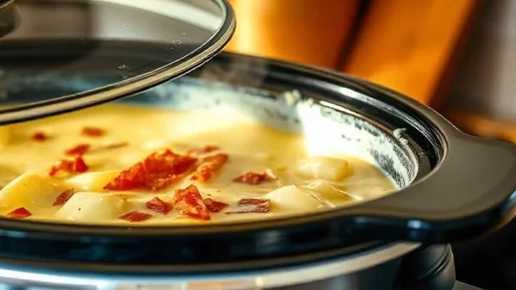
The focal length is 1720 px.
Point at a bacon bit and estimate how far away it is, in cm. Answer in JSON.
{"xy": [152, 172], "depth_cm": 72.2}
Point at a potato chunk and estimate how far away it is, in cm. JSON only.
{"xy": [27, 192], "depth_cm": 68.8}
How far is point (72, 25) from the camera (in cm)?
72.2
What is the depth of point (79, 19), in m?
0.727
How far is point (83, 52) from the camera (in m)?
0.708
